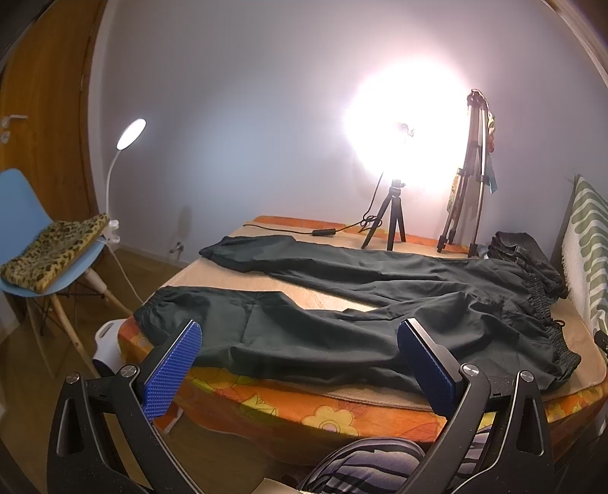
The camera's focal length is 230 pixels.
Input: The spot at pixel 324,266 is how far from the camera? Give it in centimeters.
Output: 45.7 cm
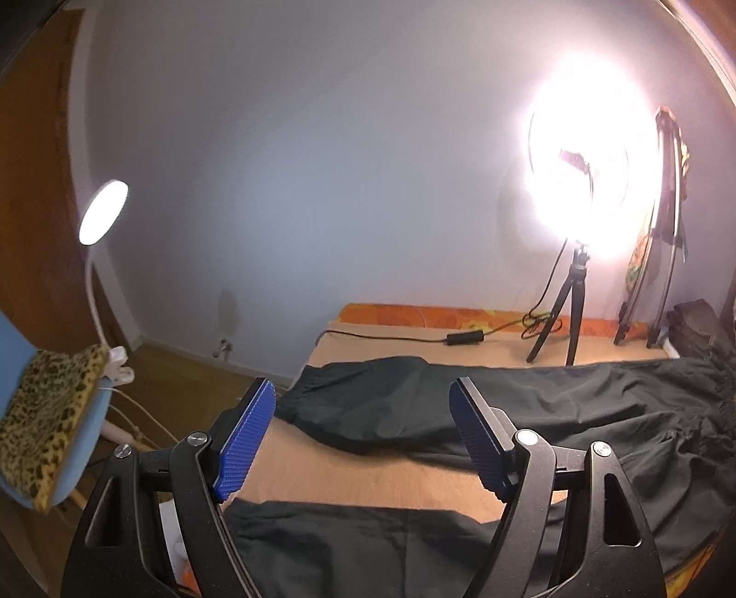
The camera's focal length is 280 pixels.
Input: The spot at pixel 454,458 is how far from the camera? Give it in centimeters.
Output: 27.4 cm
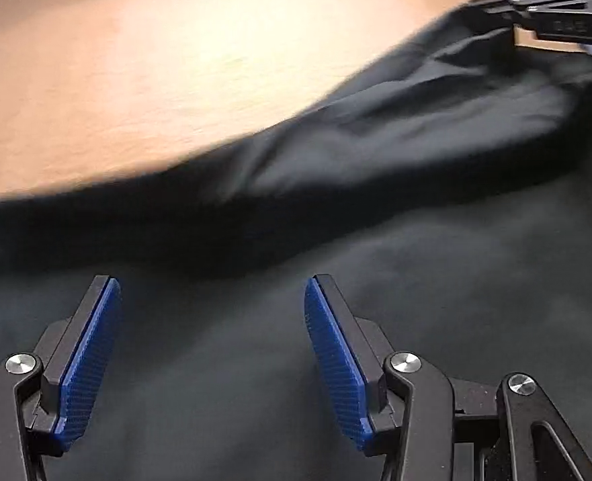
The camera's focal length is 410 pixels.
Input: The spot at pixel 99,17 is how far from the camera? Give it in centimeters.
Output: 22.9 cm
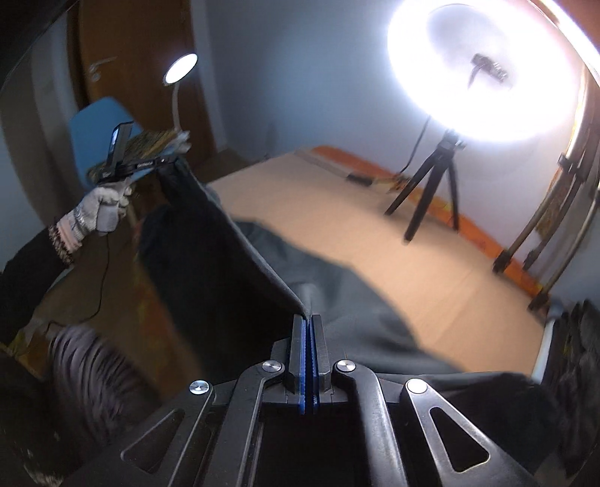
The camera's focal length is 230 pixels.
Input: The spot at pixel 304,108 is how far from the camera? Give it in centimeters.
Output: 71.5 cm
